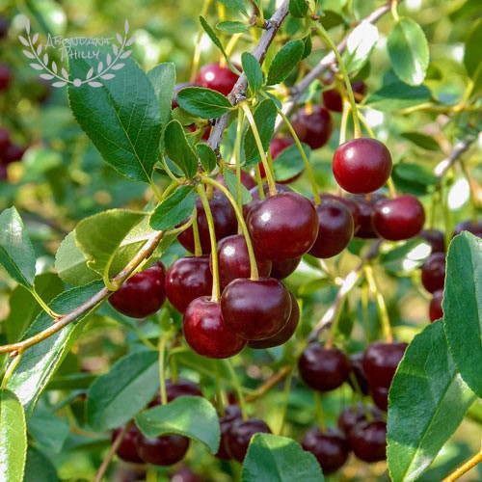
- Give me the depth of the serrated leaf @ <119, 118>. Report lengths in cm. A rough figure will do. Say it as you would aloud.
- thirty-five centimetres
- Estimate the distance from the camera to the cherry @ <282, 226>. Report lengths in cm. A rough figure will do. Say it as you would aloud.
- thirty-three centimetres
- How far does the green leaf @ <49, 346> lie from the point of view of this shot, in cm? A rough figure will do. Say it as you would aloud.
- thirty-five centimetres
- How far is the spot at pixel <11, 404> from where the picture was taken, in cm? A rough figure will do. Say it as you would aloud.
- thirty-three centimetres
- Say how far the serrated leaf @ <119, 118> is from the green leaf @ <49, 346>. Report lengths in cm. A rough figure will do. Say it as you would aloud.
- seven centimetres
- Work out how far the spot at pixel <303, 221> is from the camera's viewpoint. Report lengths in cm. A rough figure will do. Say it as you would aloud.
- thirty-three centimetres
- From the cherry @ <282, 226>, how far is the spot at pixel <108, 59>, in cm? A rough figure will do. Say it as you would aloud.
- seven centimetres
